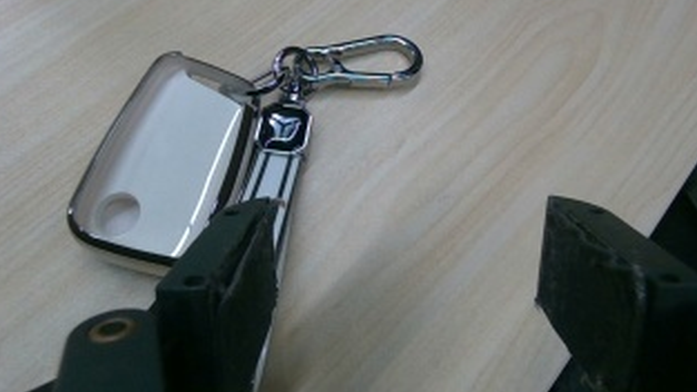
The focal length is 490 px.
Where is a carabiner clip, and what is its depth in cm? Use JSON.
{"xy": [337, 76], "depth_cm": 16.4}
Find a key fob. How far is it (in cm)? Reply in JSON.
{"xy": [163, 177], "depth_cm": 13.6}
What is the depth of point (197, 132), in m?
0.142
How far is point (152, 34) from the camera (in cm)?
17.1
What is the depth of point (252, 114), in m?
0.149
